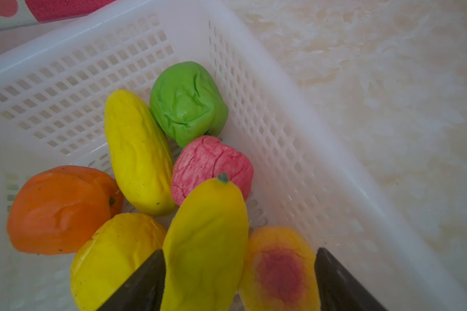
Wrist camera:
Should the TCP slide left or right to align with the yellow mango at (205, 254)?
Pretty sure it's left.
